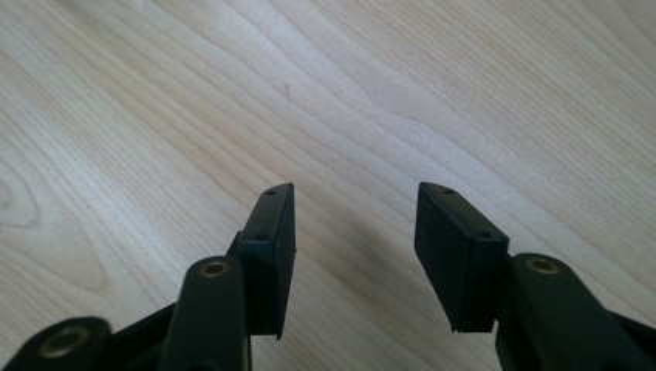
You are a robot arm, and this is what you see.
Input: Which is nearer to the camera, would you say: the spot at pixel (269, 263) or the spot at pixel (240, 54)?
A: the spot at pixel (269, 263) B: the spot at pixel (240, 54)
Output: A
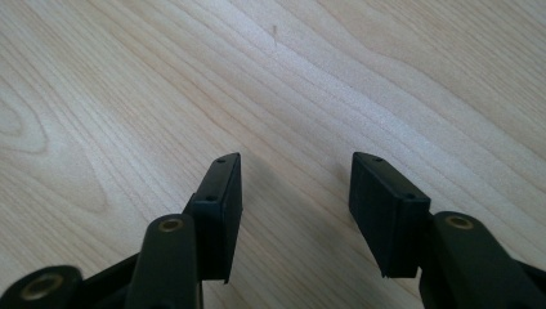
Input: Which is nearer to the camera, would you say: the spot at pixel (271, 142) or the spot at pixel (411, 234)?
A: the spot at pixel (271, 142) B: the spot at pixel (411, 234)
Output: B
